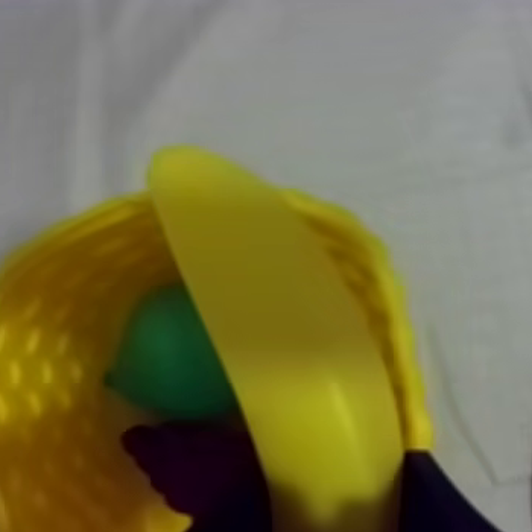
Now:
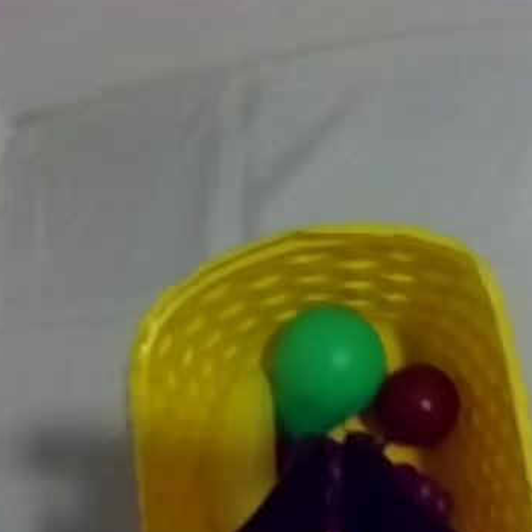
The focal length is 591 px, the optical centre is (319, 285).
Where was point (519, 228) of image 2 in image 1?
[441, 144]
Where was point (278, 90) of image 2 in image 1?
out of view
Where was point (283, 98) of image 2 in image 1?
out of view
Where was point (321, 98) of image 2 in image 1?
out of view
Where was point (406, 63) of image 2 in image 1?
out of view
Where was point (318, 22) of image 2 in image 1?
out of view
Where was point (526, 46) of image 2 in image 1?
out of view
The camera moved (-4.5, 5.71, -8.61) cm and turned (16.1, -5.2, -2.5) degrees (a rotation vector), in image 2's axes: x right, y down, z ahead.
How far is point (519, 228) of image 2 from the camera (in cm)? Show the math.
Match in image 1: (441, 144)
Lens distortion: too large to triangulate
Depth by eye ≈ 41.1 cm
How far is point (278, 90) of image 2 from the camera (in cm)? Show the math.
Match in image 1: out of view, so can't triangulate
Depth by eye ≈ 49.6 cm
